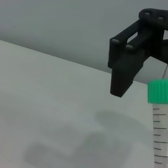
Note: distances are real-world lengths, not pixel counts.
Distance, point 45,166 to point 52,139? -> About 5.7 cm, straight-line.
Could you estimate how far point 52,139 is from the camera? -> Close to 52.0 cm.
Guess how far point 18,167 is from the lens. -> Roughly 45.4 cm from the viewpoint.
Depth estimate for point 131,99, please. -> The depth is 69.6 cm.
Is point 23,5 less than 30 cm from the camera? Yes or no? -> No.
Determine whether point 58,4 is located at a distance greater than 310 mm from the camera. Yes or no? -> Yes.
